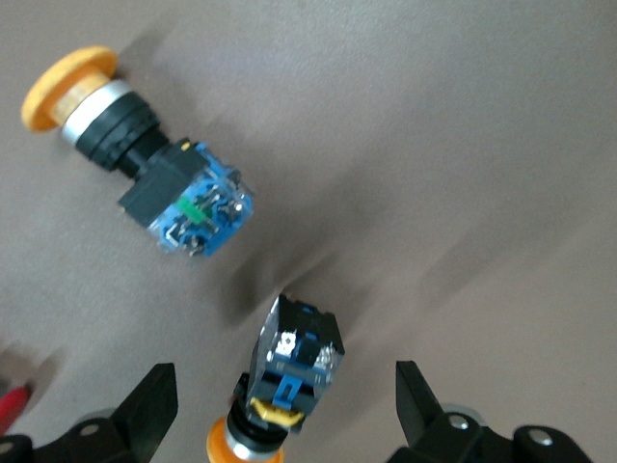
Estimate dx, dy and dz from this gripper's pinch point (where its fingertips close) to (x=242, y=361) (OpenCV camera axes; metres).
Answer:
(-0.024, 0.005, 0.024)

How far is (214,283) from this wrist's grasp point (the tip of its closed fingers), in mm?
51

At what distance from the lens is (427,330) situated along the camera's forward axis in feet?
0.619

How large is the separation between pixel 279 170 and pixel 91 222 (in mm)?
85

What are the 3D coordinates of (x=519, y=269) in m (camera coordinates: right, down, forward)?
(0.102, 0.018, 0.182)

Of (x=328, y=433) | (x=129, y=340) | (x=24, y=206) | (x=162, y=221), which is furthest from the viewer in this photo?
(x=328, y=433)

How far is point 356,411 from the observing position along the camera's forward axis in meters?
0.201

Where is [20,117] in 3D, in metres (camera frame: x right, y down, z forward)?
(-0.116, -0.046, 0.147)

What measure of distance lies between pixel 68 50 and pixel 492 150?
0.580 feet

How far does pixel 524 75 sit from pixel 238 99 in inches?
4.69

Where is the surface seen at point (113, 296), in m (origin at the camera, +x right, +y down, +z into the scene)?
(-0.092, 0.030, 0.173)

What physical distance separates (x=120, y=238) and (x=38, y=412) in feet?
0.351

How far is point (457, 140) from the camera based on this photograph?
16.1cm

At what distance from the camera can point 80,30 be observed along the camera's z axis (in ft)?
0.458

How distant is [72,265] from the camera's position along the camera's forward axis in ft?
0.547

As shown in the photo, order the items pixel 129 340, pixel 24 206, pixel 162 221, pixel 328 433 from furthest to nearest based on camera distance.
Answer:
pixel 328 433
pixel 129 340
pixel 24 206
pixel 162 221

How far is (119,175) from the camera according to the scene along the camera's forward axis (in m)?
0.156

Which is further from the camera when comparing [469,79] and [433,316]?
[433,316]

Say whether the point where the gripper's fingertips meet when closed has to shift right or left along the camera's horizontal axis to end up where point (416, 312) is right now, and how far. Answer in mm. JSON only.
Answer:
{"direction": "right", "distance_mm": 64}

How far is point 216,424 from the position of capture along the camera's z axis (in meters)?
0.178

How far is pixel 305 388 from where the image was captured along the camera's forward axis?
15.6 centimetres

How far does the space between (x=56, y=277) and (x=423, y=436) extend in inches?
6.49

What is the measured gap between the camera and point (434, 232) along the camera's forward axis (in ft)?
0.567

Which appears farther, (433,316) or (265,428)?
(433,316)

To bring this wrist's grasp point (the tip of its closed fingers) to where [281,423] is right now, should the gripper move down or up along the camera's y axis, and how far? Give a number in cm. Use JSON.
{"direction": "down", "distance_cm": 1.9}

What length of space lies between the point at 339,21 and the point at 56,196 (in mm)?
137

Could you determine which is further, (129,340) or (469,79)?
(129,340)
